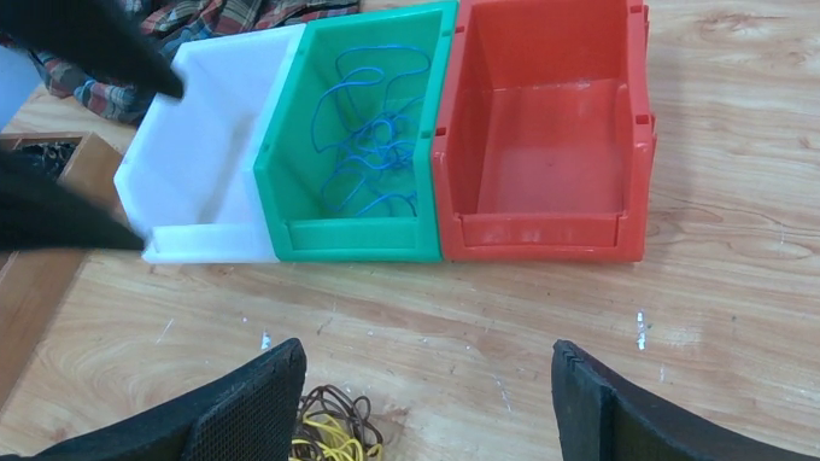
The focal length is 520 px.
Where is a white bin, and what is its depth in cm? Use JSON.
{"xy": [182, 180], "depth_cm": 42.2}
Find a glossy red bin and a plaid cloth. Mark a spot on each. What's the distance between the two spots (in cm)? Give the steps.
Glossy red bin: pixel (545, 139), depth ≈ 38.3 cm
Plaid cloth: pixel (204, 24), depth ≈ 52.3 cm
Gap across the image ≈ 35.7 cm
Depth gap = 52.3 − 38.3 = 14.0 cm
Total distance = √(gap across the image² + depth gap²) = √(35.7² + 14.0²) = 38.3 cm
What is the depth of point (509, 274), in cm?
34.4
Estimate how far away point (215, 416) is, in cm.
9.1
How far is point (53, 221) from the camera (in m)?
0.178
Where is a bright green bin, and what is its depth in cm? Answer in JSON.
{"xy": [317, 228], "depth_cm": 34.5}
